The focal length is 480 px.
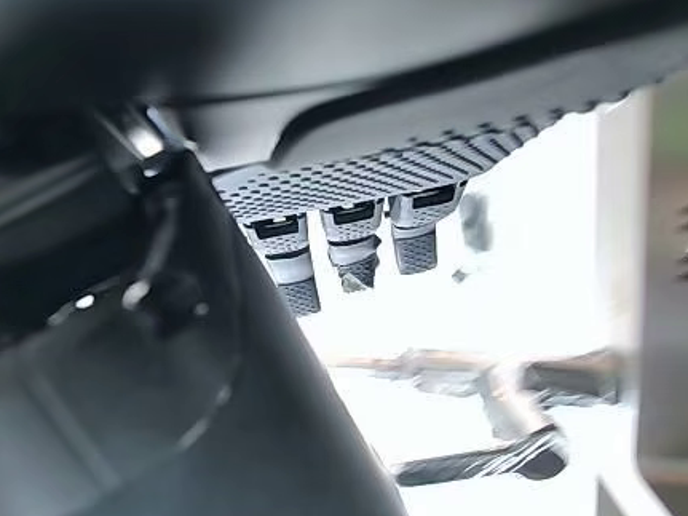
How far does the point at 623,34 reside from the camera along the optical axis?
62 millimetres

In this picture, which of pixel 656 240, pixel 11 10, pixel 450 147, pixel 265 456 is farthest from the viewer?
pixel 656 240

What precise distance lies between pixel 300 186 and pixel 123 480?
6.2 cm

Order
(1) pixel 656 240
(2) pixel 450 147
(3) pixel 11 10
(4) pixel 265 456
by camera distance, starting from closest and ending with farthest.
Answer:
(3) pixel 11 10 → (4) pixel 265 456 → (2) pixel 450 147 → (1) pixel 656 240

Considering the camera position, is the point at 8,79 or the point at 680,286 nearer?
the point at 8,79

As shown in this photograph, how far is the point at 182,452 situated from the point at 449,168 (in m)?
0.072

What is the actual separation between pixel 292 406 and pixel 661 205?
293 millimetres

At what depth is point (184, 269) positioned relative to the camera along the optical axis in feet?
0.190

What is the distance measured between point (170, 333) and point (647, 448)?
0.355m

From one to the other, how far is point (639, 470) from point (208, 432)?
337 mm

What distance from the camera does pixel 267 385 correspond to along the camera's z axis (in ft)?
0.208

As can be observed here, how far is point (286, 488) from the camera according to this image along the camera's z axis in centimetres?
6.3

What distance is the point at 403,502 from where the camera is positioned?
0.260 feet

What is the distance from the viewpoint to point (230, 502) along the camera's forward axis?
6.0 centimetres

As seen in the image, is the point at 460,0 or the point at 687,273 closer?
the point at 460,0

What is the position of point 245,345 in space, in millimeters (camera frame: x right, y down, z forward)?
(-13, 11, 62)

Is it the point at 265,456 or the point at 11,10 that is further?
the point at 265,456

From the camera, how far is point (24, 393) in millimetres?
51

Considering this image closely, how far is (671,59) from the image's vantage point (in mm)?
70

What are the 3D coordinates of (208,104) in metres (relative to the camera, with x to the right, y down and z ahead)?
(-0.017, -0.019, 0.059)

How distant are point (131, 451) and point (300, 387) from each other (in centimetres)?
2.3

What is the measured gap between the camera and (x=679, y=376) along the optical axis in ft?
1.027

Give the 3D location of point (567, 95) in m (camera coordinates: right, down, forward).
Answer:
(0.032, -0.024, 0.074)
